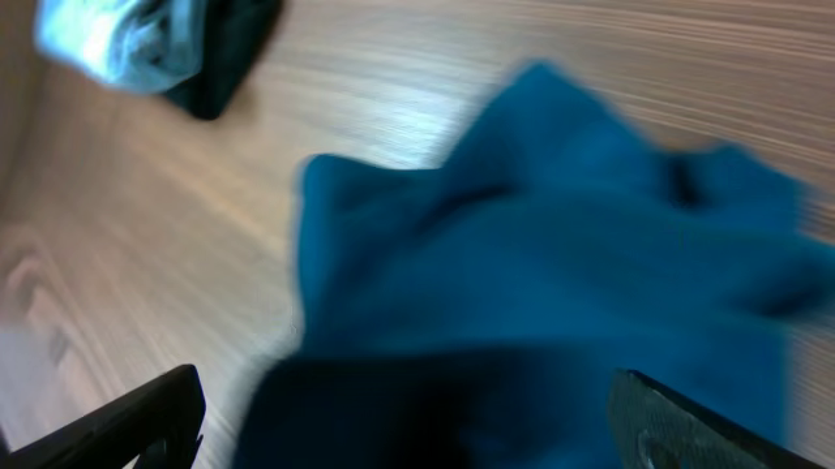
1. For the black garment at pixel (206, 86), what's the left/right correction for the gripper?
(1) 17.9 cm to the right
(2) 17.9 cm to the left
2
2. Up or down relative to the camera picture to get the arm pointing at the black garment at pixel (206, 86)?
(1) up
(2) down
1
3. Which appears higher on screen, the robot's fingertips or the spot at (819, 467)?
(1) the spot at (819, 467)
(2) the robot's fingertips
2
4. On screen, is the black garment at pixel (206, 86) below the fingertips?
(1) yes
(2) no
2
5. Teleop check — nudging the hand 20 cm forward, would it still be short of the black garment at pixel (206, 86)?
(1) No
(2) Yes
2
